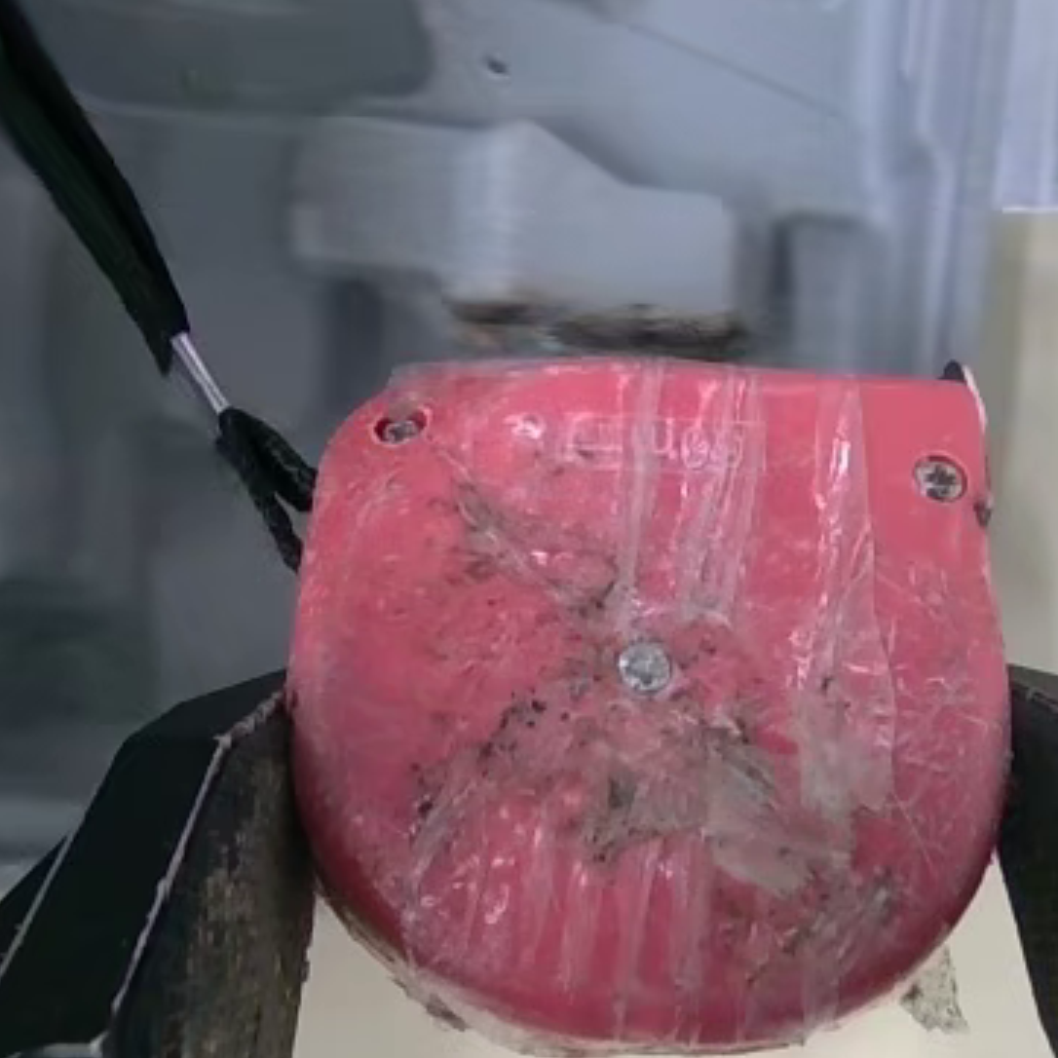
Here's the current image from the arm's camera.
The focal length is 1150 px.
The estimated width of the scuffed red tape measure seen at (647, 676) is 5.4 centimeters.
